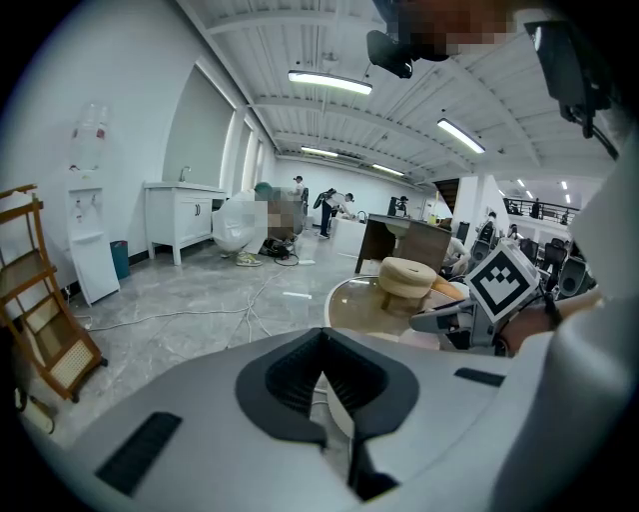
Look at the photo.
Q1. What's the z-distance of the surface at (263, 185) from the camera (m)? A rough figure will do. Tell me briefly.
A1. Roughly 1.5 metres from the viewpoint.

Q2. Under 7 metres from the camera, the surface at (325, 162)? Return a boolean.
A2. True

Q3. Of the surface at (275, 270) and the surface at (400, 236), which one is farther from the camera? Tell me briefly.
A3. Looks like the surface at (275, 270).

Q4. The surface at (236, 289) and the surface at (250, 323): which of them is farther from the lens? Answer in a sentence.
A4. The farther one is the surface at (236, 289).

